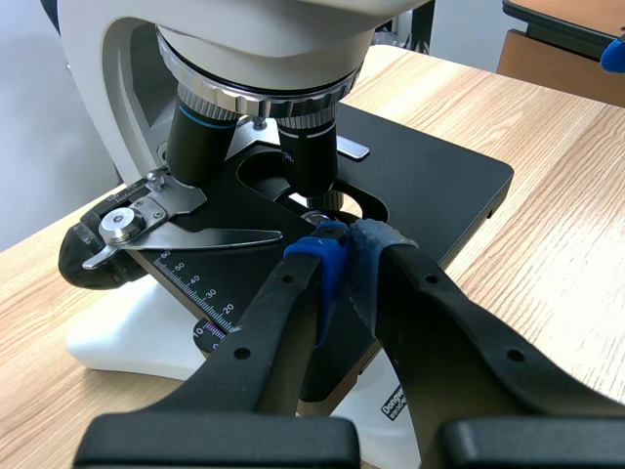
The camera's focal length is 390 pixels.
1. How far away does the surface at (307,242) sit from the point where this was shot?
About 11.0 cm
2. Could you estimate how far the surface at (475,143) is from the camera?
About 48.8 cm
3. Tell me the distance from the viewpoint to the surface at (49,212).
About 123.8 cm
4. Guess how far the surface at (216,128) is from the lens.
About 13.5 cm
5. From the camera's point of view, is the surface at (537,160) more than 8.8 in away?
Yes
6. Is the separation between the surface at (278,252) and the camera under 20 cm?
Yes
